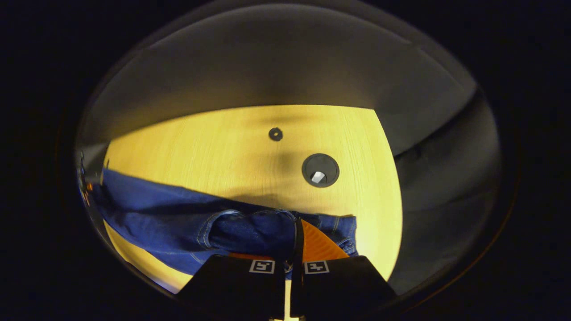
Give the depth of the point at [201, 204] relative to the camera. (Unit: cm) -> Depth: 17.7 centimeters.
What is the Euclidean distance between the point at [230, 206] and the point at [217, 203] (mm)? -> It's about 22 millimeters.
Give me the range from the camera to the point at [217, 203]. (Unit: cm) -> Maybe 17.7 centimeters.
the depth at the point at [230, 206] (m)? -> Maybe 0.173 meters.
